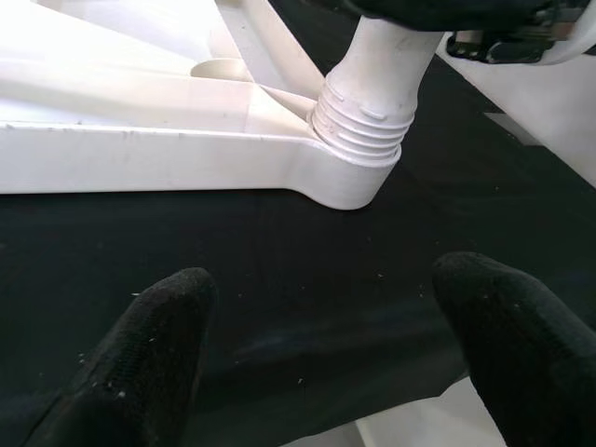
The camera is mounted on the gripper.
- Report the depth value at the spot at pixel <500, 360>.
- 7.3 centimeters.
- Report the depth value at the spot at pixel <392, 93>.
- 22.6 centimeters.
- Report the depth value at the spot at pixel <318, 103>.
- 26.2 centimeters.
